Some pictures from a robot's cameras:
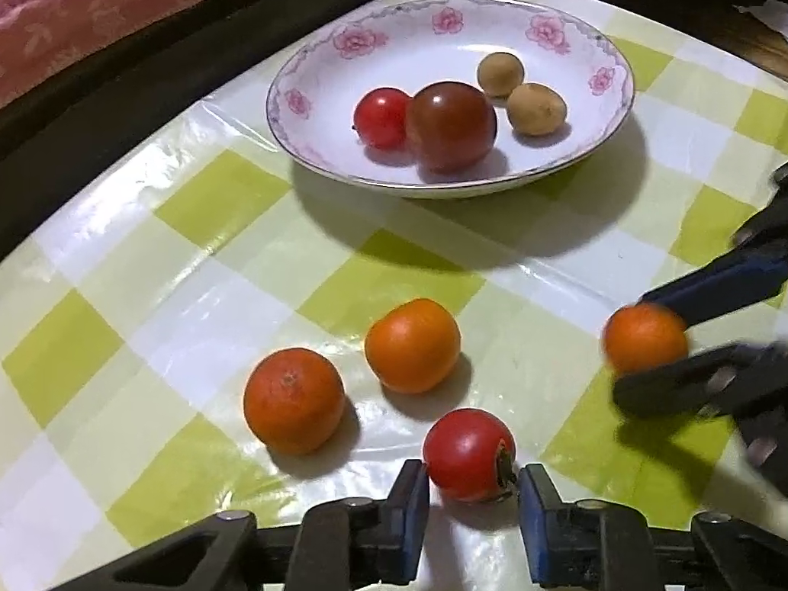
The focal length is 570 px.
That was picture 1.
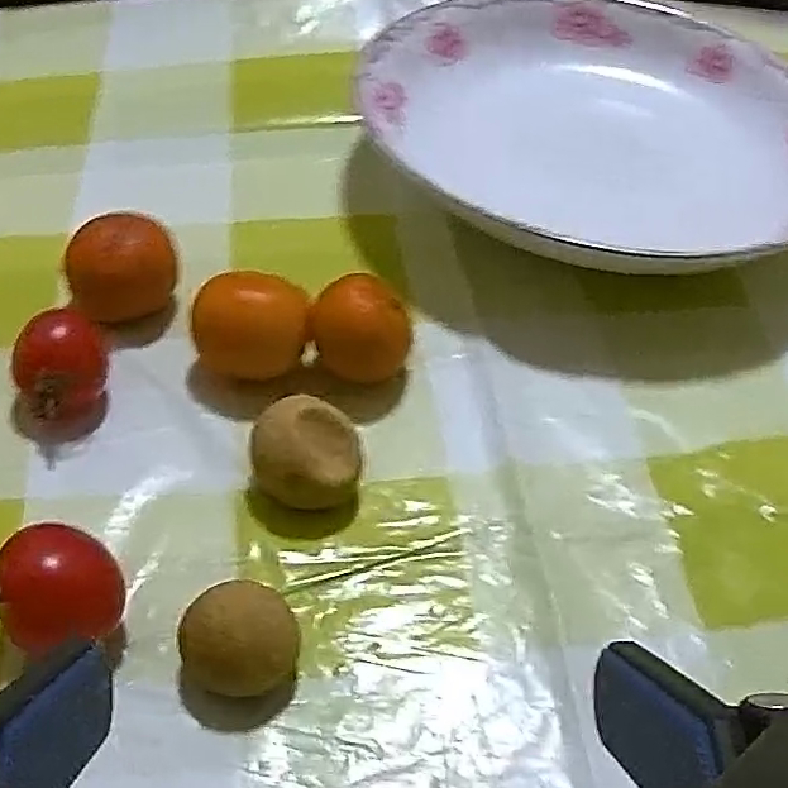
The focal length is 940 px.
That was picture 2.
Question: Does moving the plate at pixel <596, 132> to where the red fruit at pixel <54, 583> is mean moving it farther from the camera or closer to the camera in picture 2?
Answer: Closer.

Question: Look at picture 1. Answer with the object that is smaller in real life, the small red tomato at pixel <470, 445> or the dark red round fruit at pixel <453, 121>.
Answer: The small red tomato.

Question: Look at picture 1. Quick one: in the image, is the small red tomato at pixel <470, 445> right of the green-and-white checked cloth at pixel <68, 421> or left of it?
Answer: Right.

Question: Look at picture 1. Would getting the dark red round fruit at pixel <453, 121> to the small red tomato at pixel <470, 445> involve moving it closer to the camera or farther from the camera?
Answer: Closer.

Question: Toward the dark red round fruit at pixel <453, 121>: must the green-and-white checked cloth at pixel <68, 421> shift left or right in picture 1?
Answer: Right.

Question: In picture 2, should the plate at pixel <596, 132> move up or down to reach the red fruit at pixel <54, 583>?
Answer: Down.

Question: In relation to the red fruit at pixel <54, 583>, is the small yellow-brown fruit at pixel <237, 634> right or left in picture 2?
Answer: Right.

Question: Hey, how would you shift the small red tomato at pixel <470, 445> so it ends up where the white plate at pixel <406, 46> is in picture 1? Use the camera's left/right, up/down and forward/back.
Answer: 1.5 inches left, 8.0 inches up, 6.2 inches forward.

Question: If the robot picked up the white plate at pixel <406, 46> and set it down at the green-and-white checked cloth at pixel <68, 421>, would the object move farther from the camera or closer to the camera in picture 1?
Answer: Closer.

